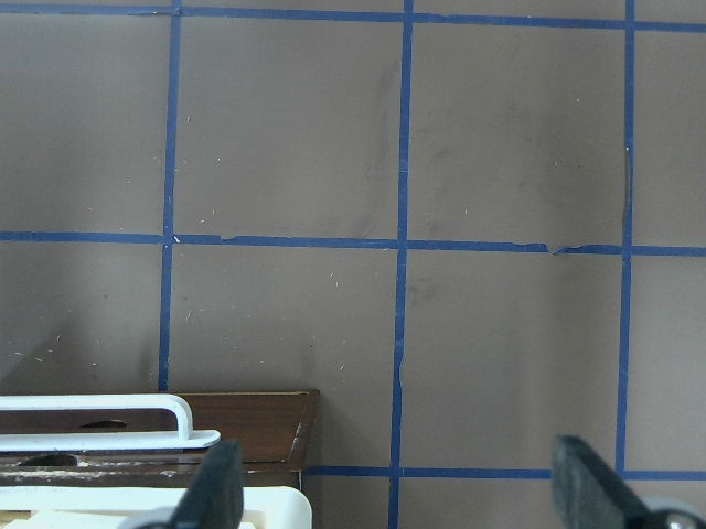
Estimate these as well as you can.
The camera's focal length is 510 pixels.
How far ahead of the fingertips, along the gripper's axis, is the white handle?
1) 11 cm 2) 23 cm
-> 2
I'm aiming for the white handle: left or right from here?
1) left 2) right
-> 1
